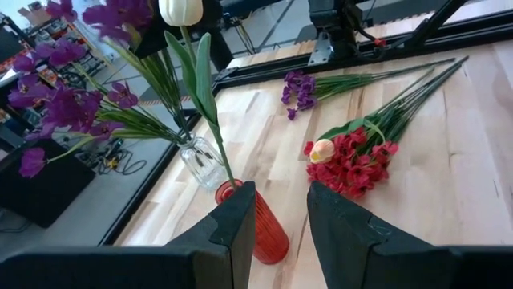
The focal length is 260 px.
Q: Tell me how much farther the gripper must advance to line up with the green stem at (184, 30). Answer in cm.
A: 11.9
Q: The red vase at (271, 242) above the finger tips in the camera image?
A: no
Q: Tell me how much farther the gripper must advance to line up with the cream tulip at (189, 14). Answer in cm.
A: 11.2
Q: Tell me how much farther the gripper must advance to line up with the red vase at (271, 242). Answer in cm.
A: 16.0
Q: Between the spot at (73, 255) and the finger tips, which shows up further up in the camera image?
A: the finger tips
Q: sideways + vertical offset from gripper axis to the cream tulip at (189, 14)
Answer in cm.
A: left: 6.1; up: 8.1
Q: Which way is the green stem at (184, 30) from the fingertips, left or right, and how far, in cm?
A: left: 6.7
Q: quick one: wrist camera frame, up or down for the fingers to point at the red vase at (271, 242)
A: down
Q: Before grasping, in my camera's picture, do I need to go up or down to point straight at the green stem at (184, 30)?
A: up
